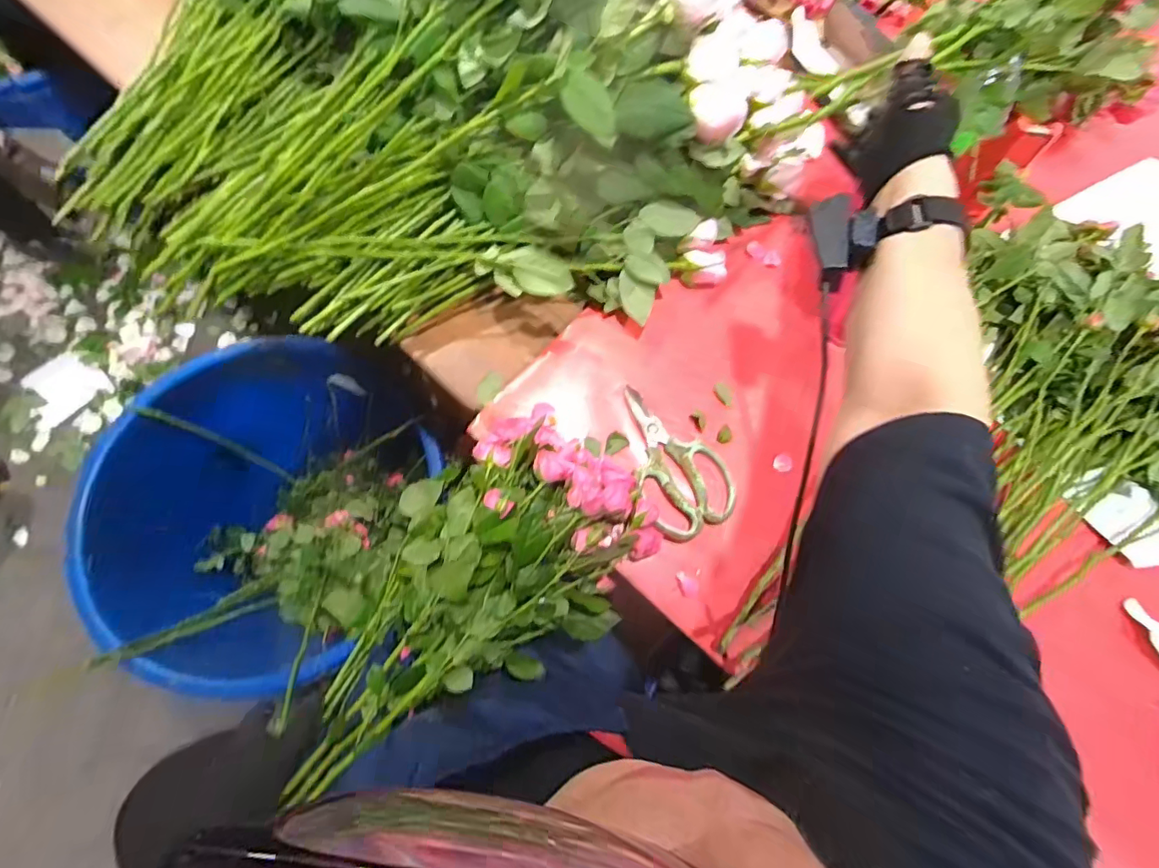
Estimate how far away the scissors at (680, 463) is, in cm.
50.7
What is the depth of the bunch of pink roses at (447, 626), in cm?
47.8
